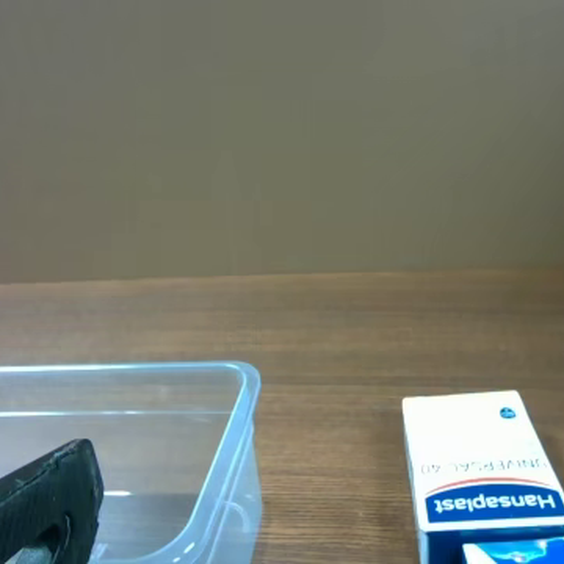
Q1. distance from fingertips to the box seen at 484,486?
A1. Roughly 0.213 m.

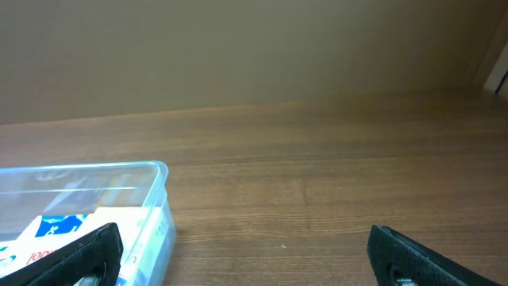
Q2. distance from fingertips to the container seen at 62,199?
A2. Roughly 0.320 m.

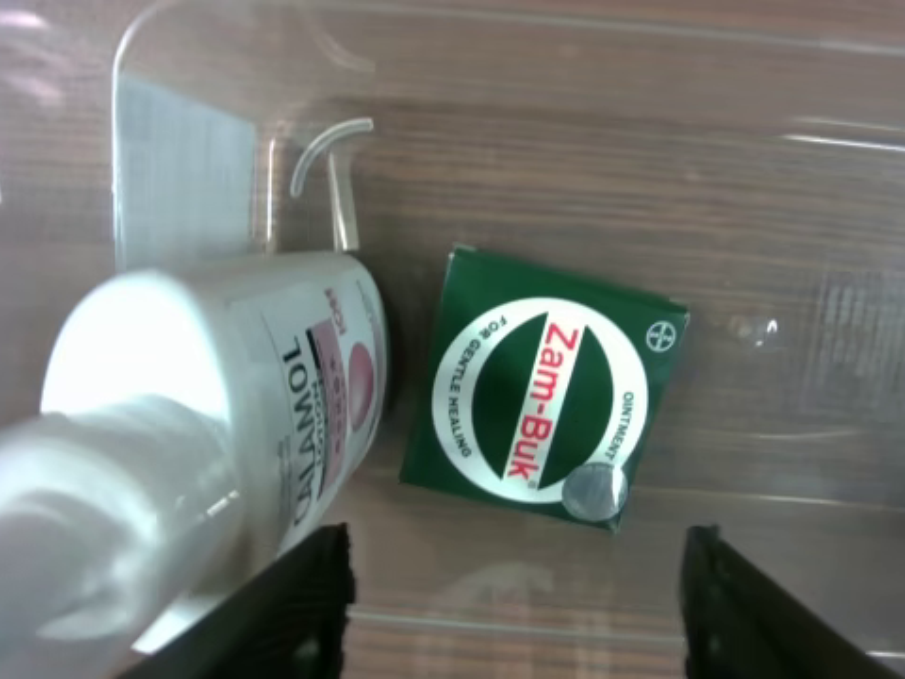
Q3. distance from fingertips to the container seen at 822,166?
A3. Roughly 0.150 m.

